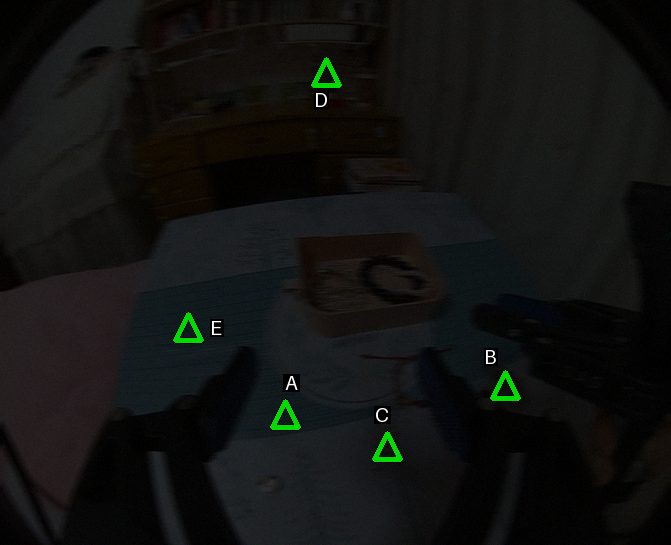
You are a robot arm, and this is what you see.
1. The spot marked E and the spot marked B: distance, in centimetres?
41.5 cm
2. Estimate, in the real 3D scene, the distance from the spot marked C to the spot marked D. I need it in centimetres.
161.5 cm
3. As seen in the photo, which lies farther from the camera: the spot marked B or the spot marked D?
the spot marked D
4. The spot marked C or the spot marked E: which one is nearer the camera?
the spot marked C
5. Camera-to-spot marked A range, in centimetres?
23.8 cm
